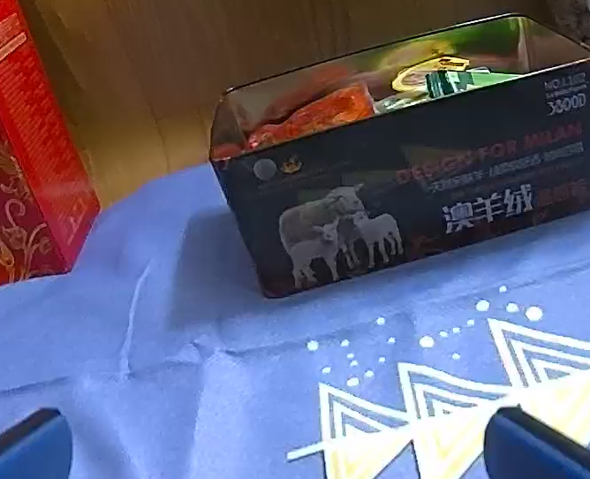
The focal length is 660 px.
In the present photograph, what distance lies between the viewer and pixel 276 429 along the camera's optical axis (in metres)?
0.27

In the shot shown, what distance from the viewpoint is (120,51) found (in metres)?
0.49

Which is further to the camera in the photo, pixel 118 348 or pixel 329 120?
pixel 329 120

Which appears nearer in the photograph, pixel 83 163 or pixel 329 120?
pixel 329 120

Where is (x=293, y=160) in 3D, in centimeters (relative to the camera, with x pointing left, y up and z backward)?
(0.1, 3.7, -31.1)

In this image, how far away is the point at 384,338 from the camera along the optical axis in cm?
29.6

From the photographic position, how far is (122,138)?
0.53 metres

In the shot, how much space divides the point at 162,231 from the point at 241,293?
10.5 cm

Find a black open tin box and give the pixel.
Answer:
(412,176)

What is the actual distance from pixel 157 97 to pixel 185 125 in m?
0.03

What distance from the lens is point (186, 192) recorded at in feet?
1.55

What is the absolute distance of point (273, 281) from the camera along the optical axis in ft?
1.12

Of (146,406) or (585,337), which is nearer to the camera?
(585,337)

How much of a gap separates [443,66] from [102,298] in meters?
0.25

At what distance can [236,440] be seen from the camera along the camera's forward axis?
0.883 feet

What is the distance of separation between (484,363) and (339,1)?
0.33 m

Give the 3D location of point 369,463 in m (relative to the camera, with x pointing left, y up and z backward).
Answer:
(-0.029, -0.086, -0.243)

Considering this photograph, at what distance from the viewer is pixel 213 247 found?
1.319 ft
